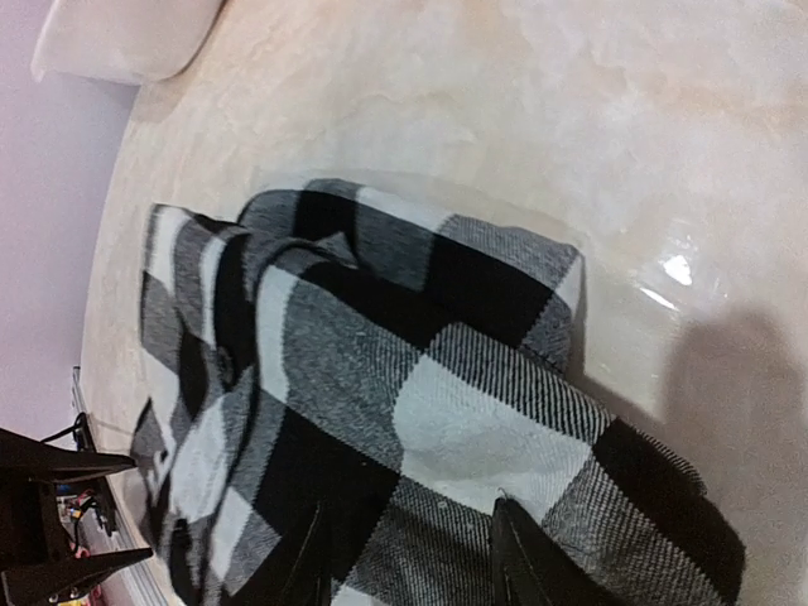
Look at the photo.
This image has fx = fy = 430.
offset fingertips→the cloth at 357,346, gripper frame, all three axes
Answer in centimeters. Answer: left by 1.2, up by 3.7, forward by 2.1
